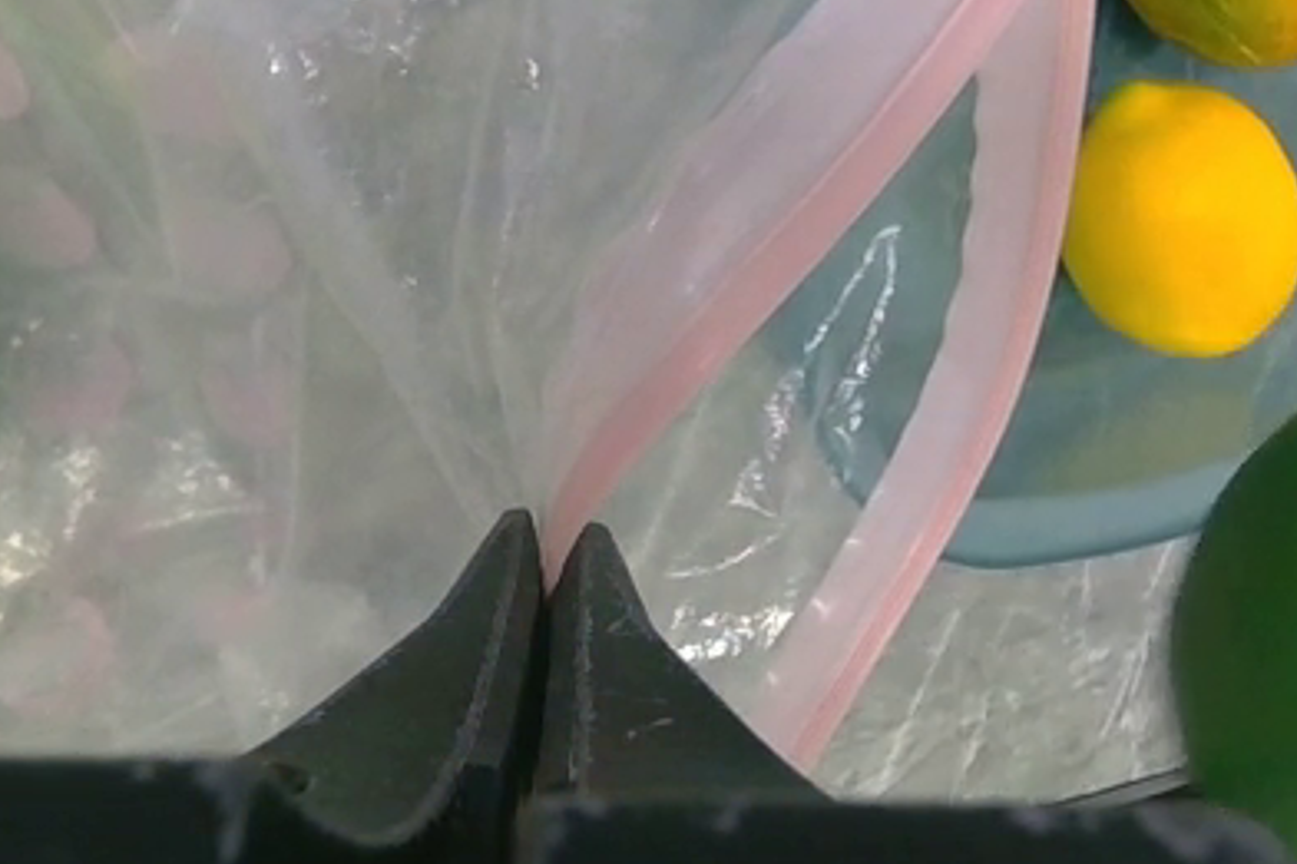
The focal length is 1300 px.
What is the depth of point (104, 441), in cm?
29.7
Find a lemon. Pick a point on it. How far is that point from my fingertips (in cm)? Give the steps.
Where the fingertips would meet: pixel (562, 547), depth: about 14.9 cm
Lemon: pixel (1189, 226), depth: about 36.3 cm
Ahead = object depth - fingertip depth = 36.3 - 14.9 = 21.4 cm
Right of the fingertips: about 16.8 cm
Down from the fingertips: about -6.4 cm
Total distance = sqrt(ahead^2 + right^2 + down^2) = sqrt(21.4^2 + 16.8^2 + (-6.4)^2) = 27.9 cm
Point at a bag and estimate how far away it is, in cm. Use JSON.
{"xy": [378, 150], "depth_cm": 31.2}
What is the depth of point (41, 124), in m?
0.280
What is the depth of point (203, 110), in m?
0.293
